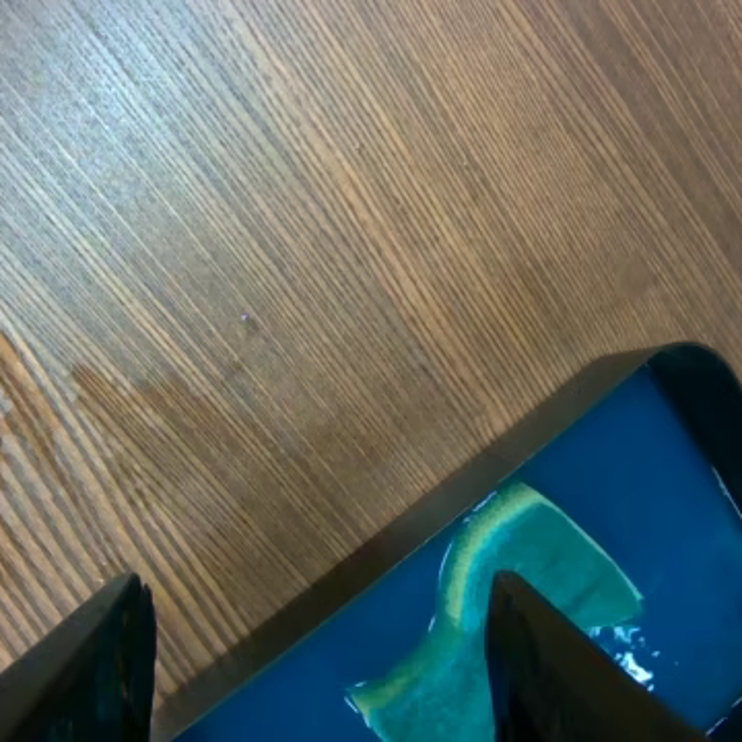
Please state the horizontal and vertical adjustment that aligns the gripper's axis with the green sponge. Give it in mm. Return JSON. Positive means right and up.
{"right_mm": 41, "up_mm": -150}
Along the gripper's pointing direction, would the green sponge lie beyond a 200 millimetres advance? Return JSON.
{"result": false}
